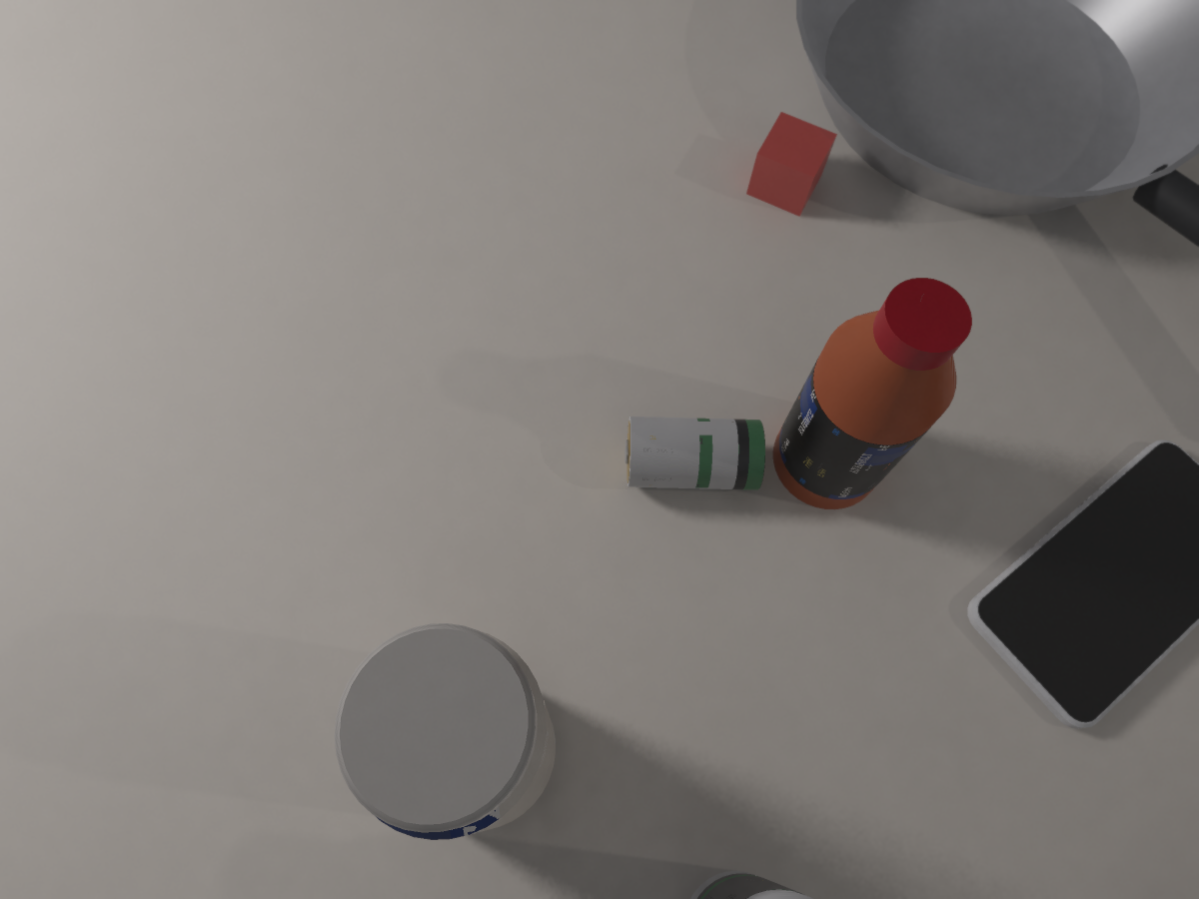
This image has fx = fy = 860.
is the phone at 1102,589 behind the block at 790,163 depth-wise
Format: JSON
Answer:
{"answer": false}
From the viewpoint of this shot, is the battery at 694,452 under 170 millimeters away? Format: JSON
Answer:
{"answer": false}
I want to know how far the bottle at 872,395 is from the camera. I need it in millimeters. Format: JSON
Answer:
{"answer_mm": 316}
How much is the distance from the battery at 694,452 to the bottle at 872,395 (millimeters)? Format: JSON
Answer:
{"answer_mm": 92}
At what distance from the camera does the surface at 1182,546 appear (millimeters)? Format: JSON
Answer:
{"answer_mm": 396}
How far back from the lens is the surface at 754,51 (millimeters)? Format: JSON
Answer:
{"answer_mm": 520}
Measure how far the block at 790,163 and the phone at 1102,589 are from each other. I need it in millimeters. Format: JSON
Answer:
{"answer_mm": 255}
